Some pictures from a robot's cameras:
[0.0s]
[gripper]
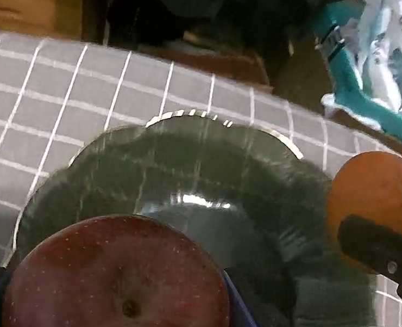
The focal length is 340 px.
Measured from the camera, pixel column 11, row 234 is 20 cm away.
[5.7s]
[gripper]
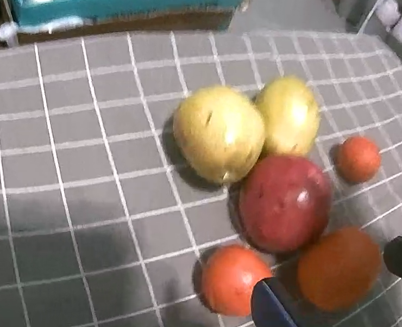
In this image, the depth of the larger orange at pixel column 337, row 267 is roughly 20 cm.
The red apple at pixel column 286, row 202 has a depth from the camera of 21 cm.
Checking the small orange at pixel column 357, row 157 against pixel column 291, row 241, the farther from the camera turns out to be the small orange at pixel column 357, row 157.
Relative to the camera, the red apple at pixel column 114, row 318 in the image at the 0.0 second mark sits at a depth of 7 cm.
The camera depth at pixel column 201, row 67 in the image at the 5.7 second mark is 30 cm.
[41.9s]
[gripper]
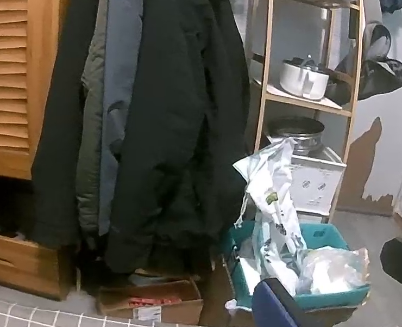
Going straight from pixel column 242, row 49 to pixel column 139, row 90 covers 49 cm.
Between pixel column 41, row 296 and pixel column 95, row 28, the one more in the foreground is pixel column 95, row 28.
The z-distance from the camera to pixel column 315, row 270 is 75 cm.
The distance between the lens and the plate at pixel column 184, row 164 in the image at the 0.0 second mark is 26 cm.
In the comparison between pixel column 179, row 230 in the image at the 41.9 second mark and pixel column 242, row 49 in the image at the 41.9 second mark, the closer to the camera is pixel column 179, row 230 in the image at the 41.9 second mark.
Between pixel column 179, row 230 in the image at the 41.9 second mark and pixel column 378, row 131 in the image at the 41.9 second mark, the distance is 151 cm.
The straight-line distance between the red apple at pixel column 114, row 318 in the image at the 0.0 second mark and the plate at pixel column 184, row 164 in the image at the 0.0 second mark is 19 cm.
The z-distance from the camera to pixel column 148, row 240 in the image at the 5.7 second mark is 22 cm.
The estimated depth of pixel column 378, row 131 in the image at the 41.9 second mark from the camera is 176 cm.
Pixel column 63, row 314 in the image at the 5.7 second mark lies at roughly 17 cm from the camera.
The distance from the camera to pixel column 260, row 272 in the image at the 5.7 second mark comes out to 20 cm.
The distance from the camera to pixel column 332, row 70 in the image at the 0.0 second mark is 51 cm.
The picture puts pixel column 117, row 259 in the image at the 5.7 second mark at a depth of 21 cm.
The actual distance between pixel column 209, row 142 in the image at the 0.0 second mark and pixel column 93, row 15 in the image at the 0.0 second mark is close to 58 cm.
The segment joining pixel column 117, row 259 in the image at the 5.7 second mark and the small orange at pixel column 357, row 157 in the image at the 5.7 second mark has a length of 23 cm.
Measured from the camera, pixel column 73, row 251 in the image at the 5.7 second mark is 19 cm away.
